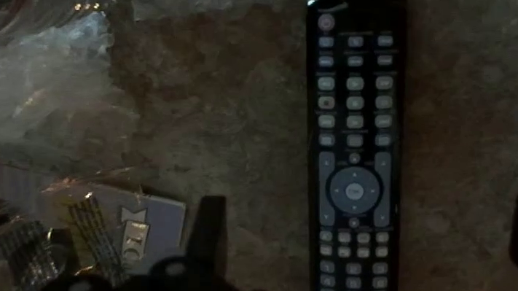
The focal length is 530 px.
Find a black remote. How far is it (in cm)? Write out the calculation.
Pixel: (355, 20)
Edge pixels: (309, 156), (400, 156)
Size in pixels = 400 − 309 = 91 px
True size ≈ 4.5 cm
Distance from the camera = focal length × true size / size in pixels = 530 × 4.5 / 91 = 26.2 cm
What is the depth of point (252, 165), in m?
0.31
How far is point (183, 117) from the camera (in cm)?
30.5
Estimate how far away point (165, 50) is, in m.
0.30
